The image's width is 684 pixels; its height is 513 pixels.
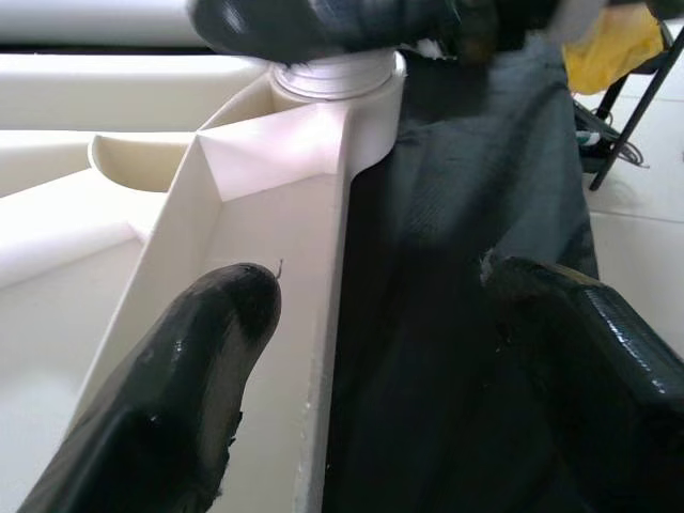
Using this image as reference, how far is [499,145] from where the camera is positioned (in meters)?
0.22

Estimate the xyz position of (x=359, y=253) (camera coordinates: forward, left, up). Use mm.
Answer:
(184, -5, 1)

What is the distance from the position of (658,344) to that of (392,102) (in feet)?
0.53

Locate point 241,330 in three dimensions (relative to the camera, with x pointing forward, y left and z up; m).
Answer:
(0.081, 0.020, -0.014)

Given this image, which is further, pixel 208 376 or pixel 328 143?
pixel 328 143

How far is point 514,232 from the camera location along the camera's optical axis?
0.18 meters

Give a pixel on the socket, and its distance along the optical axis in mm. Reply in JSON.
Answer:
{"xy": [337, 75], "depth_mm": 185}

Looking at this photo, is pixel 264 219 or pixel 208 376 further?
pixel 264 219

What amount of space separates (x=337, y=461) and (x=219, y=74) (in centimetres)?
18.6

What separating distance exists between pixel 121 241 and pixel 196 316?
130 millimetres

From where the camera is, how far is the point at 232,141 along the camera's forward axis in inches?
7.17

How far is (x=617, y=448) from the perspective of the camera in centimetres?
6.3

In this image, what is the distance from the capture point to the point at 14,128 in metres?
0.24

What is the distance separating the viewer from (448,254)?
0.18 m

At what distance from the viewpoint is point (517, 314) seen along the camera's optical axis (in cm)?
8.9

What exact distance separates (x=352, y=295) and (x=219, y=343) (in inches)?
4.03

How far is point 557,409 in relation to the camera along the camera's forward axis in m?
0.07

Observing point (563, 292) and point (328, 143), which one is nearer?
point (563, 292)
